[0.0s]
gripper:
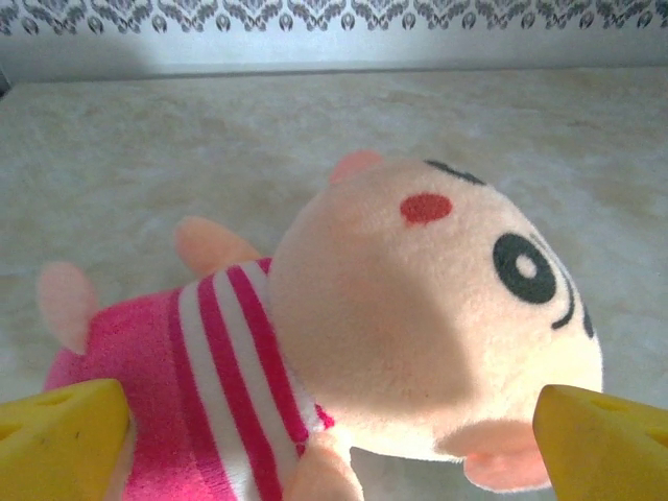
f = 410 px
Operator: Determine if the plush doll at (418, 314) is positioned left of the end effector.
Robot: no
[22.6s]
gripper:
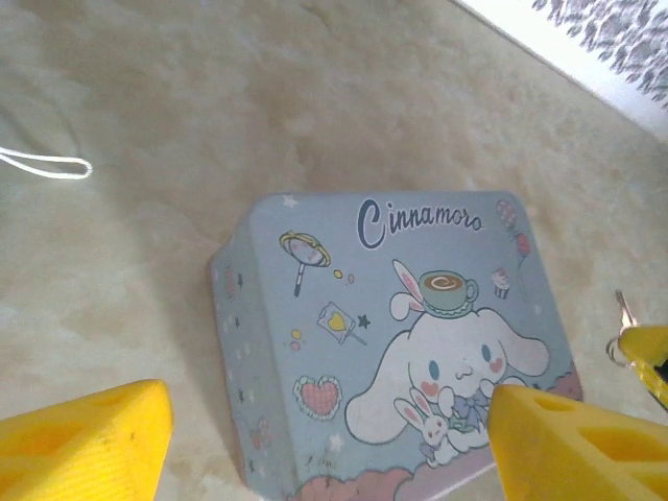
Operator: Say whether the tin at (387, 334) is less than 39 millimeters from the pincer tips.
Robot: no
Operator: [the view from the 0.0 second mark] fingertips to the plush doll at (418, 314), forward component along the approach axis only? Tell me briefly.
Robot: 22 millimeters more.
